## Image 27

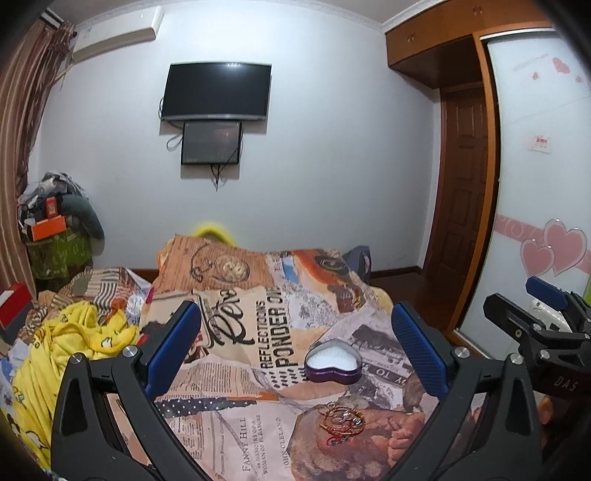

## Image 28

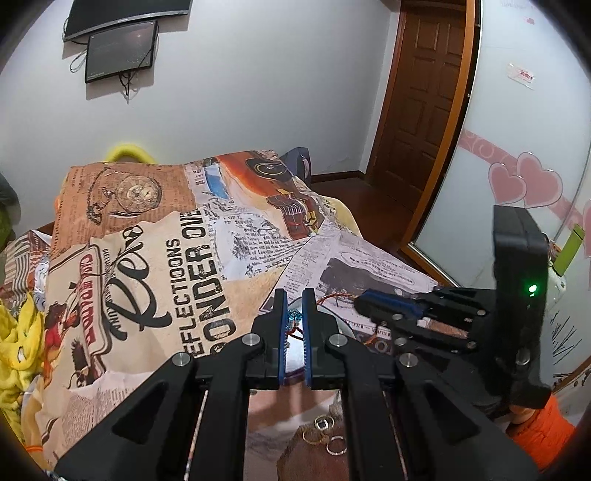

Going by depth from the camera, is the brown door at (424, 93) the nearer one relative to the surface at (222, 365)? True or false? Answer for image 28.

false

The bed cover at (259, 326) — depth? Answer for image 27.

0.48 m

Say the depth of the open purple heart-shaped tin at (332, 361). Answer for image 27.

0.36 m

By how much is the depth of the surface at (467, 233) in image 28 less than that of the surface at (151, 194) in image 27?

0.39 m

